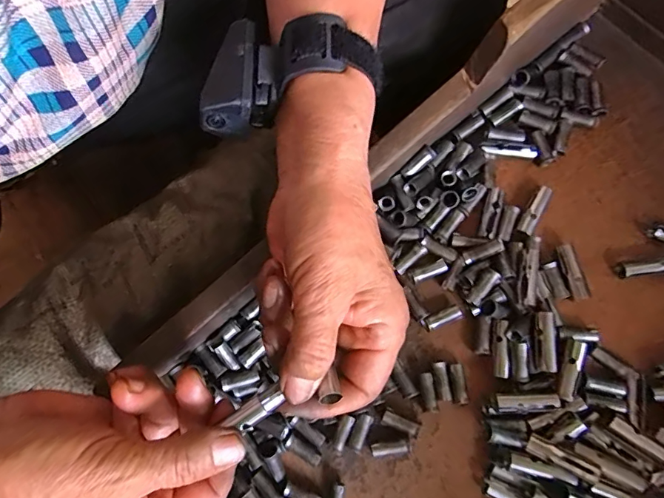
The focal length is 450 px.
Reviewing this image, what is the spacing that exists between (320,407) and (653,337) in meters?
0.239

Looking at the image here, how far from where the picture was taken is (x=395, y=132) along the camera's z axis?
29.4cm

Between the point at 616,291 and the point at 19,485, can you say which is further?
the point at 616,291

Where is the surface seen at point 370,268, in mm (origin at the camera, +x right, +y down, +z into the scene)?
(17, 10, 216)

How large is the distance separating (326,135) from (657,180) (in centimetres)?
26.2

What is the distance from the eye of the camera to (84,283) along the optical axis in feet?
1.019

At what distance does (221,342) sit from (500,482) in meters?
0.193

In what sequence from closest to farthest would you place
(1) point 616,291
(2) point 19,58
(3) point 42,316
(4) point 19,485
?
(4) point 19,485 → (2) point 19,58 → (3) point 42,316 → (1) point 616,291

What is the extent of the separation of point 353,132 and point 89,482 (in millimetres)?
194

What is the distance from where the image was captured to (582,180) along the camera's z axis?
0.348 metres

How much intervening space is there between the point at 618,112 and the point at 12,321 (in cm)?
45.7

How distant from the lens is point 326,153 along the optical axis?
22.1 centimetres

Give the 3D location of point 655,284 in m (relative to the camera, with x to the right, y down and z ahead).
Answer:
(0.213, 0.024, 0.330)

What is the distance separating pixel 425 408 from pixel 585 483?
3.71 inches

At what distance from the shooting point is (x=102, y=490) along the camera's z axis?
0.173 meters

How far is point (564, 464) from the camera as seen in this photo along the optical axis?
27.6 centimetres

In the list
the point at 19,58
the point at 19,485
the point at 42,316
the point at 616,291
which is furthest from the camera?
the point at 616,291

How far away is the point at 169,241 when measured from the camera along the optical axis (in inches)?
12.75

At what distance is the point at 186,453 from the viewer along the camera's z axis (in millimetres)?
191

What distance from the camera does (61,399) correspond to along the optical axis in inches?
8.33

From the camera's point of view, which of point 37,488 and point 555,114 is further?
point 555,114

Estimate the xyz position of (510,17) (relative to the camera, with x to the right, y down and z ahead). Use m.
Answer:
(0.098, -0.130, 0.272)

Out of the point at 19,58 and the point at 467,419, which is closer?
the point at 19,58
